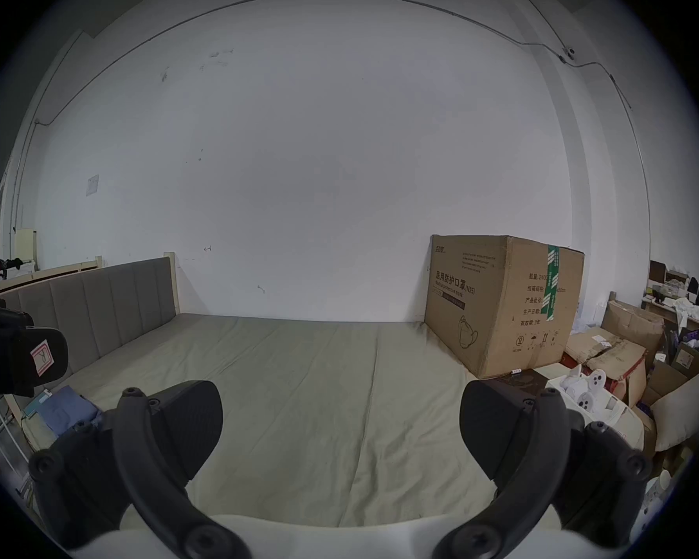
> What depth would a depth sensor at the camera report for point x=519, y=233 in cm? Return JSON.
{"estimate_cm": 116.3}
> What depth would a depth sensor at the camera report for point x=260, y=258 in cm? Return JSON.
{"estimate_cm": 110.4}
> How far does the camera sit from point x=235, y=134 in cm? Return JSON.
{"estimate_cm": 96.3}
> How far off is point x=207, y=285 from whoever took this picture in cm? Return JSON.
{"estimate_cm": 110.5}
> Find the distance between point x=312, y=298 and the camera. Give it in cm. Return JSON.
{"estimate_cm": 116.1}
